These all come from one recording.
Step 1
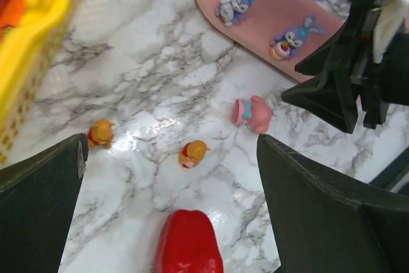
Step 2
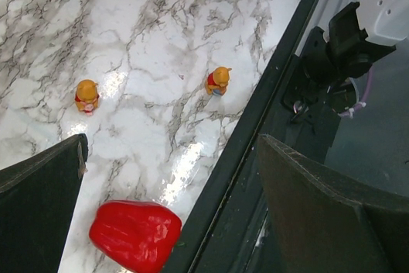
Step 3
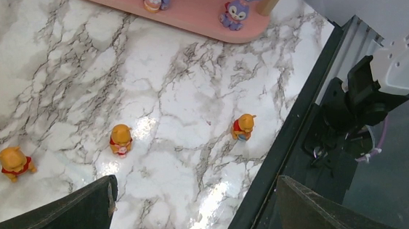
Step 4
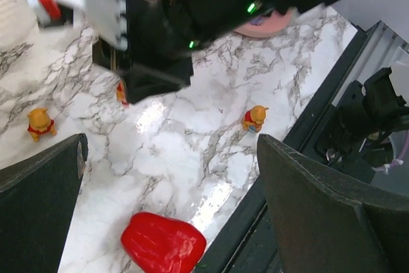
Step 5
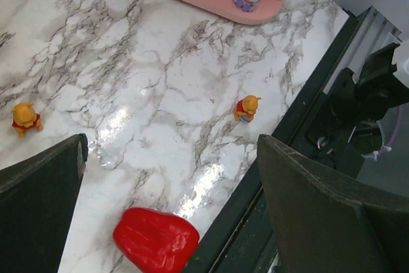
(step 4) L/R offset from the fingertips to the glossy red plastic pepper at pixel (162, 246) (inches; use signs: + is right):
-0.6
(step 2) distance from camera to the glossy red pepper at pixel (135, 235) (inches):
11.9
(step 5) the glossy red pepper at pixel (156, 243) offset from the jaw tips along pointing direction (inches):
0.4
